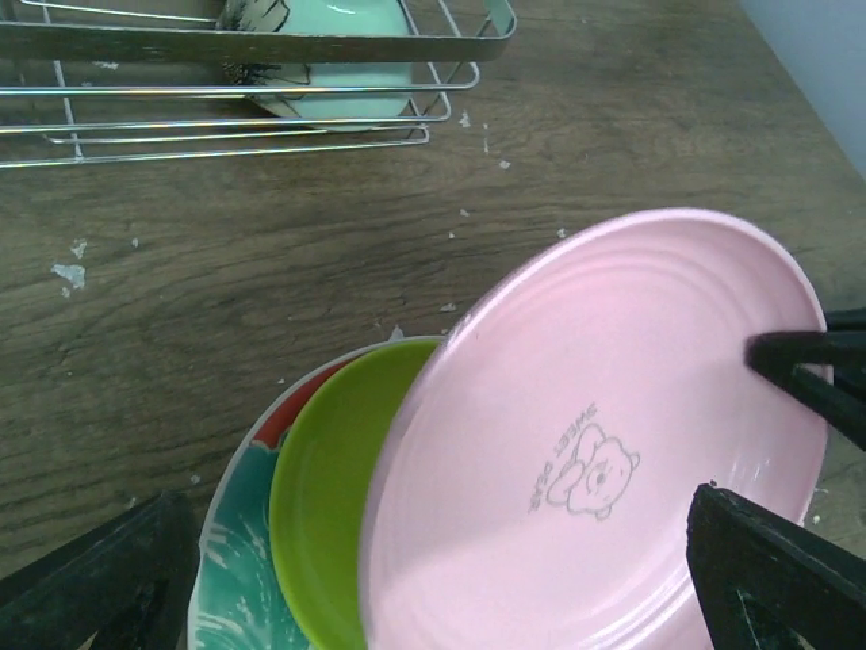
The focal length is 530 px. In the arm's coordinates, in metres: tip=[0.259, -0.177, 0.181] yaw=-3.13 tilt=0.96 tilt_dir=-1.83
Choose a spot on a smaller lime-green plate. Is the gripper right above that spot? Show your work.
Smaller lime-green plate: pixel (318, 501)
Going straight down, the gripper lands at: (369, 548)
Gap right in the image ≈ -0.002 m
Gap up in the image ≈ 0.024 m
Image right, in the arm's axes = (cos(yaw), sin(yaw)) = (cos(-3.13), sin(-3.13)) = (-1.000, -0.012)
Image up, in the arm's axes = (-sin(yaw), cos(yaw)) = (0.012, -1.000)
Move = gap right · image right + gap up · image up = -0.002 · (-1.000, -0.012) + 0.024 · (0.012, -1.000) = (0.002, -0.024) m
Goal = tip + move = (0.259, -0.177) + (0.002, -0.024) = (0.261, -0.201) m
Length of the move = √(0.002² + (-0.024)²) = 0.024 m
Lined up (within 0.02 m)? 0.024 ≥ 0.02, so no
